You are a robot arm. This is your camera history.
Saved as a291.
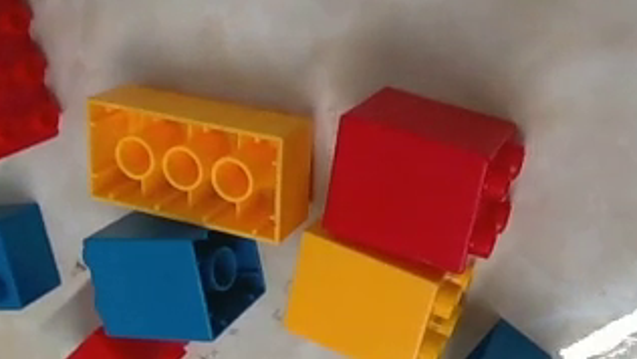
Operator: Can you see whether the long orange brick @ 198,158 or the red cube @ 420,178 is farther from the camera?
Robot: long orange brick
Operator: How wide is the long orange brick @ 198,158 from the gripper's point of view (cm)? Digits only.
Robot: 3.5
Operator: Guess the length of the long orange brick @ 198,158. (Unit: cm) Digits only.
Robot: 6.6
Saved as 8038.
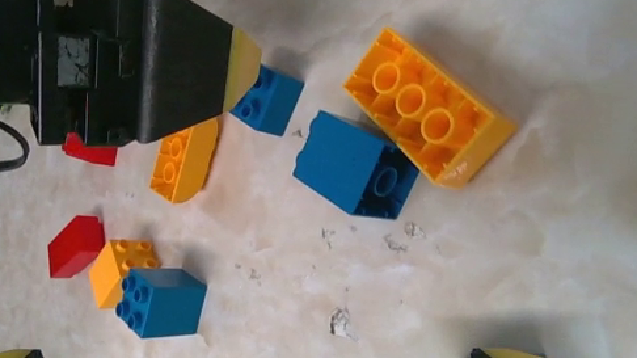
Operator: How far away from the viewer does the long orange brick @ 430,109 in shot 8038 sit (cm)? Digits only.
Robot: 19.3
